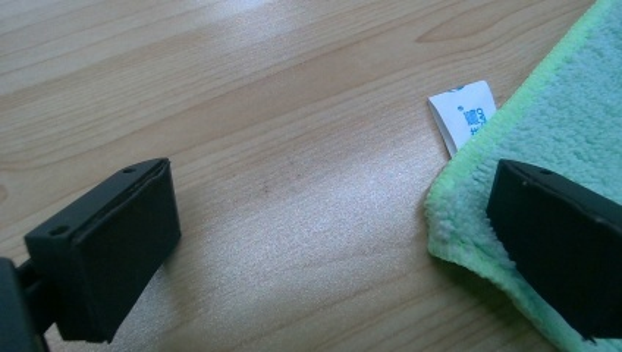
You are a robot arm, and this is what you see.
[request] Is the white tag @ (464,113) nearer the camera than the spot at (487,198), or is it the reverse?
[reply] The spot at (487,198) is in front.
